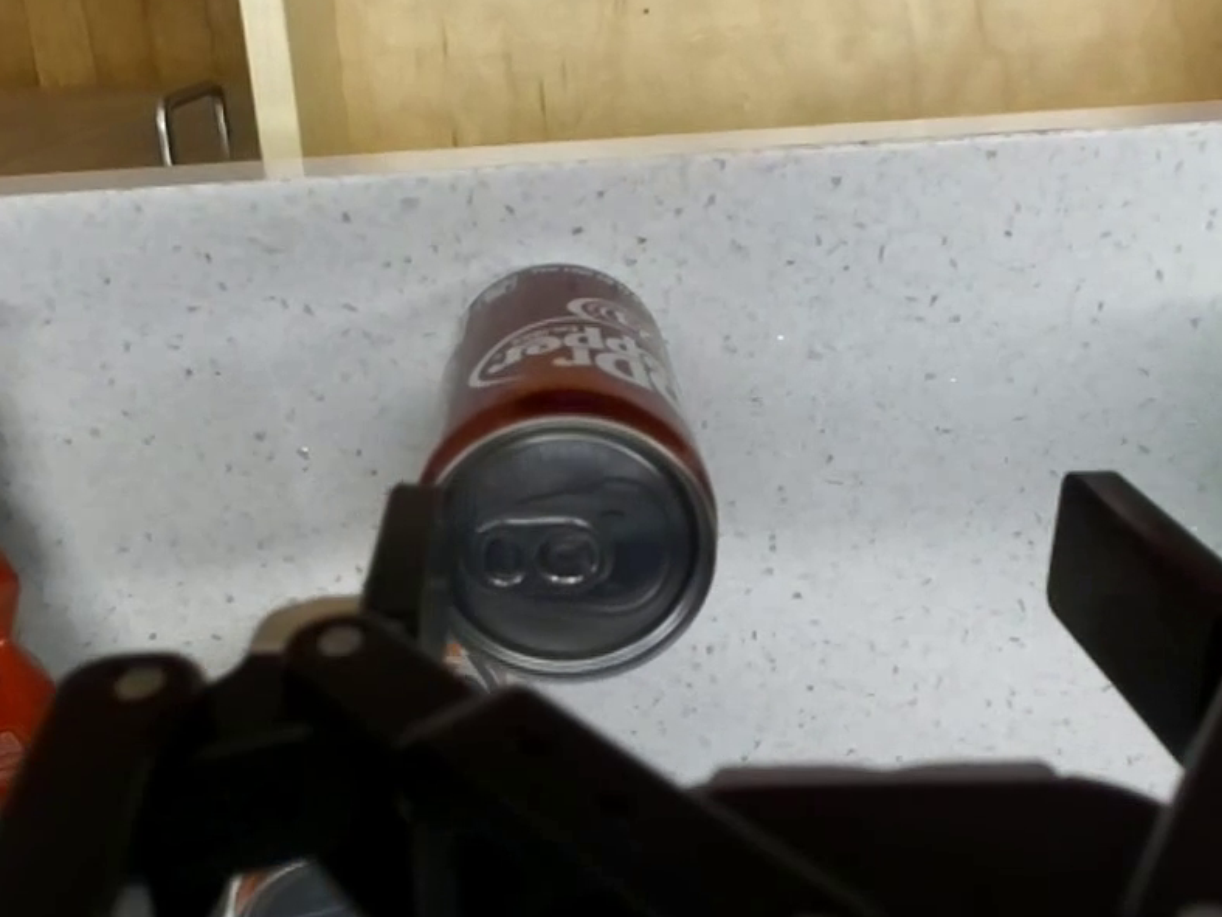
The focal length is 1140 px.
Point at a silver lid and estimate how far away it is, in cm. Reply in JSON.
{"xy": [579, 514], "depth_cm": 20.1}
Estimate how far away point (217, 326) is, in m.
0.294
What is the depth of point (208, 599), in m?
0.325
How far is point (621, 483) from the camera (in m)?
0.200
